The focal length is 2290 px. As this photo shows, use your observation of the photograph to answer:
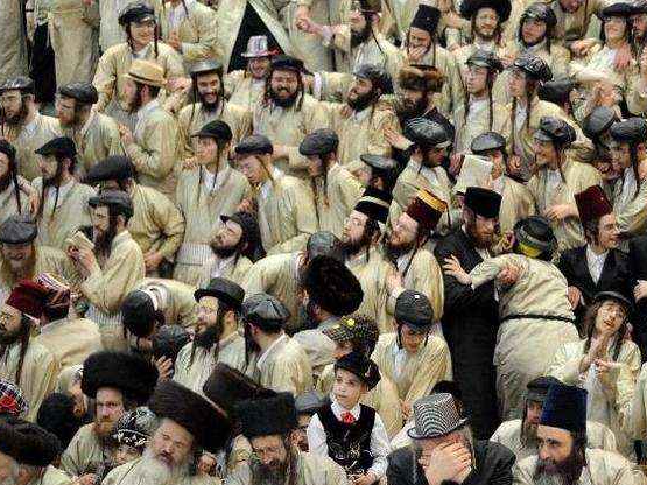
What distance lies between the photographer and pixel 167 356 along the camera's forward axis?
37.7ft

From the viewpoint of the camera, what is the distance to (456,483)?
27.6ft

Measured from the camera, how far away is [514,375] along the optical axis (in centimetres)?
1171

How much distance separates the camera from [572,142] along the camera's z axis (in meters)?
13.1

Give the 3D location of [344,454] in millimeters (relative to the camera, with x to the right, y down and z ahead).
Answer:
(91, 918, 9927)

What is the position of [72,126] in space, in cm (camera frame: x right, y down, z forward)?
(-153, -71, 1397)

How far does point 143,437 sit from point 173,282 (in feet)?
8.42

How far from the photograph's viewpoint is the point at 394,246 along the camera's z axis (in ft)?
39.3

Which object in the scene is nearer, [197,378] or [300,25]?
[197,378]

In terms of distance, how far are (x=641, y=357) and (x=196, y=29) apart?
16.0ft

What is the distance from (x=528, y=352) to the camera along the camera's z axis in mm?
11656

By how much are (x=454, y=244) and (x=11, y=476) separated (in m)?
3.67

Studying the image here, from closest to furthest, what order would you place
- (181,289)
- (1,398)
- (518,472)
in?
(518,472), (1,398), (181,289)

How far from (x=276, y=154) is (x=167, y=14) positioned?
2.07m

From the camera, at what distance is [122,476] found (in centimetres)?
944

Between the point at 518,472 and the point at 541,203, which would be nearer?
the point at 518,472

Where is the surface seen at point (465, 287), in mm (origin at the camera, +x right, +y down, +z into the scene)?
(736, 232, 11838)

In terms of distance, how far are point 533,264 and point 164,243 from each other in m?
2.45

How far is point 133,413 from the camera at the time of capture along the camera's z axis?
10129mm

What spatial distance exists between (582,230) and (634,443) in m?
1.92

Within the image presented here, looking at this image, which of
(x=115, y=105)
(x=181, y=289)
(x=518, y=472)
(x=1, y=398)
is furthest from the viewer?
(x=115, y=105)

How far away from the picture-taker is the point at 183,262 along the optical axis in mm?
13224
